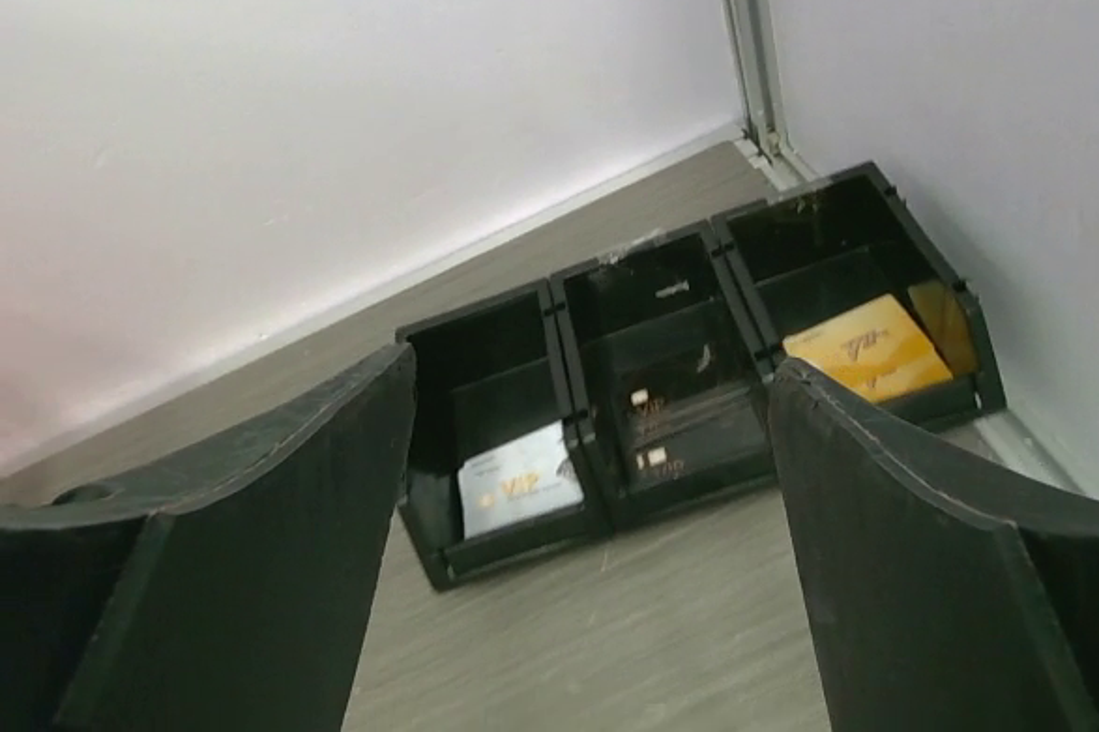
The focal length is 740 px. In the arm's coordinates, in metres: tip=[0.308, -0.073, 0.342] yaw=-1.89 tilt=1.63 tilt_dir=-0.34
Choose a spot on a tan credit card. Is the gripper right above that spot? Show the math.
Tan credit card: pixel (871, 349)
Spot straight below the gripper: (789, 730)
Gap right in the image: about 0.092 m
Gap up in the image: about 0.215 m
Image right, in the arm's axes = (cos(yaw), sin(yaw)) = (cos(-1.89), sin(-1.89)) = (-0.314, -0.949)
Image up, in the arm's axes = (-sin(yaw), cos(yaw)) = (0.949, -0.314)
Move = gap right * image right + gap up * image up = 0.092 * (-0.314, -0.949) + 0.215 * (0.949, -0.314) = (0.175, -0.155) m
New position = tip + move = (0.308, -0.073) + (0.175, -0.155) = (0.483, -0.228) m
Length of the move = sqrt(0.175^2 + (-0.155)^2) = 0.234 m
Lined up (within 0.02 m)? 0.234 >= 0.02, so no
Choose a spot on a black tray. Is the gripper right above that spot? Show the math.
Black tray: pixel (489, 356)
Spot straight below the gripper: (789, 730)
Gap right in the image: about -0.177 m
Gap up in the image: about 0.249 m
Image right, in the arm's axes = (cos(yaw), sin(yaw)) = (cos(-1.89), sin(-1.89)) = (-0.314, -0.949)
Image up, in the arm's axes = (-sin(yaw), cos(yaw)) = (0.949, -0.314)
Move = gap right * image right + gap up * image up = -0.177 * (-0.314, -0.949) + 0.249 * (0.949, -0.314) = (0.292, 0.090) m
New position = tip + move = (0.308, -0.073) + (0.292, 0.090) = (0.600, 0.017) m
Length of the move = sqrt(0.292^2 + 0.090^2) = 0.306 m
Lined up (within 0.02 m)? 0.306 >= 0.02, so no
